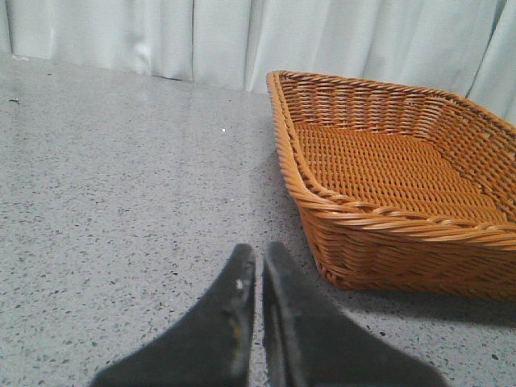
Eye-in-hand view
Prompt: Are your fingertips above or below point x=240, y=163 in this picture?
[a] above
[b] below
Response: b

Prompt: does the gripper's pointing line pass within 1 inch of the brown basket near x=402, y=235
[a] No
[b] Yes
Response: a

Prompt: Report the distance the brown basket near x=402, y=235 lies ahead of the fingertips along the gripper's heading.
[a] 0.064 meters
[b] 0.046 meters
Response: a

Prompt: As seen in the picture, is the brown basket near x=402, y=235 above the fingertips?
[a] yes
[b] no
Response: a

